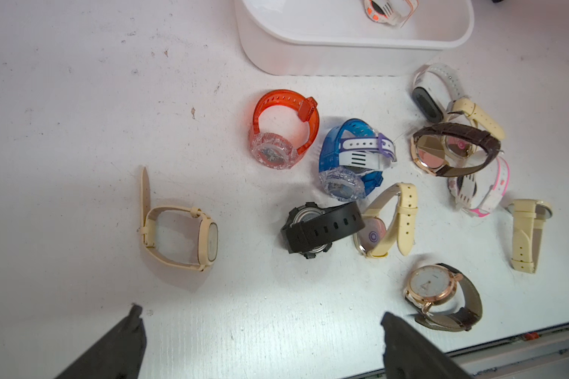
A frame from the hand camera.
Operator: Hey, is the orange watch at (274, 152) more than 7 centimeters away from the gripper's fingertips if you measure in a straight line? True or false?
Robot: true
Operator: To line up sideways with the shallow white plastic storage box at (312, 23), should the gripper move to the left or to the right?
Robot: right
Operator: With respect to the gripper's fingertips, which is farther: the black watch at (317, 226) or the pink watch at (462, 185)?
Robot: the pink watch
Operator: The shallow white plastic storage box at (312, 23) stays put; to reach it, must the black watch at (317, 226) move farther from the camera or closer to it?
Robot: farther
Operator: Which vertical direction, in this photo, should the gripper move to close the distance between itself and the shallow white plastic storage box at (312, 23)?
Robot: up
